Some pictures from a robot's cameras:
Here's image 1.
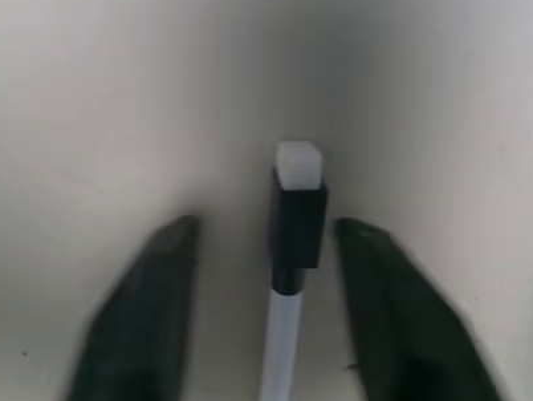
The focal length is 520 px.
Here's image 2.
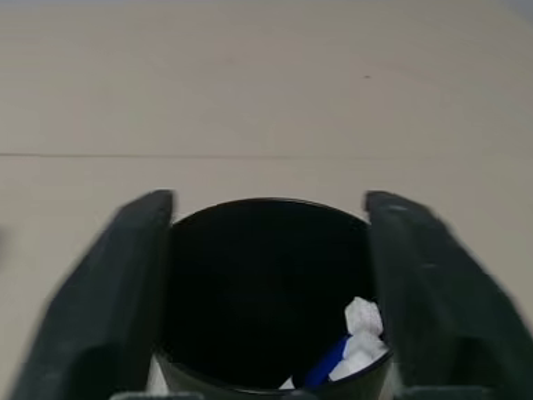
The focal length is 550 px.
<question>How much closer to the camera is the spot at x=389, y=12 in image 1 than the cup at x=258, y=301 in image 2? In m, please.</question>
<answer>0.099</answer>
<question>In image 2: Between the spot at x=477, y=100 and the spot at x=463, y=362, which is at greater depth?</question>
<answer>spot at x=477, y=100</answer>
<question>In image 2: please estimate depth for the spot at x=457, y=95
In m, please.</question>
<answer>0.584</answer>
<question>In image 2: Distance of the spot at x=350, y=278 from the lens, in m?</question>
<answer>0.195</answer>
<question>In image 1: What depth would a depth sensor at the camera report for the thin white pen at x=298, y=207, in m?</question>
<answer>0.125</answer>
